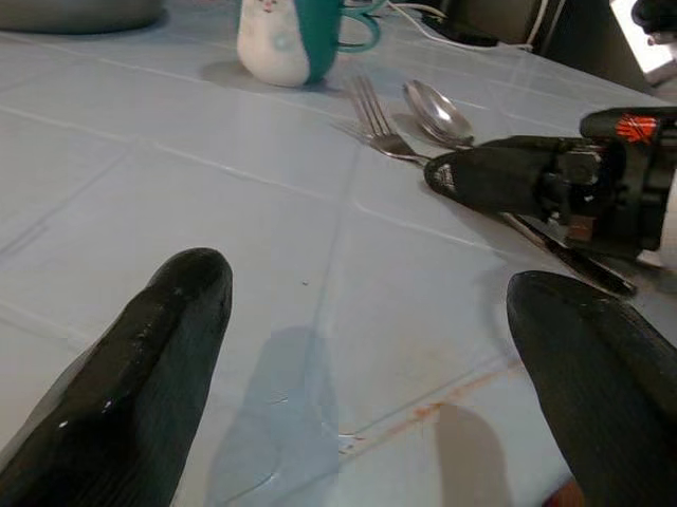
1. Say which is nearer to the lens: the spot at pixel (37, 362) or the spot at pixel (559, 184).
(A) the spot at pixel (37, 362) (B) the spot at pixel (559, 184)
(A)
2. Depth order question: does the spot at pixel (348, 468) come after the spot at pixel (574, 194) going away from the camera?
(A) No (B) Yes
(A)
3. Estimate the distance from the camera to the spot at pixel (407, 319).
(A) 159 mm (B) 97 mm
(A)
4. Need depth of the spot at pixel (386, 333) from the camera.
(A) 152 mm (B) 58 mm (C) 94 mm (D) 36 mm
(A)
